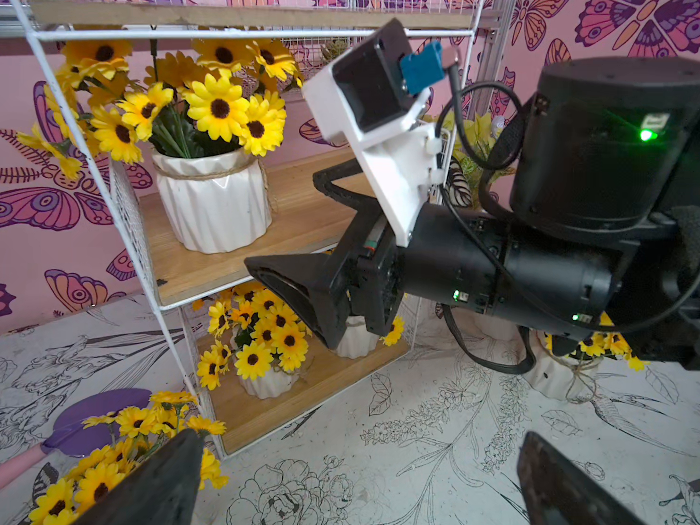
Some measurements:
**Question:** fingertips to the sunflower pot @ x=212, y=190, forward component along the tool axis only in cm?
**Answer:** 18.9

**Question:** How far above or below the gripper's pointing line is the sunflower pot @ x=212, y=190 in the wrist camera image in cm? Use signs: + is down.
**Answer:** -2.5

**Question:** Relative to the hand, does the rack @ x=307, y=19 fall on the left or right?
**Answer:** left

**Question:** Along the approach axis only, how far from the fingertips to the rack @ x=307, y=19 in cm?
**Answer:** 18.4

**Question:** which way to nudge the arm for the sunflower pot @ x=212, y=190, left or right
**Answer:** left

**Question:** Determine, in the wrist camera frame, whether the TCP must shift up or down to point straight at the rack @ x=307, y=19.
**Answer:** up

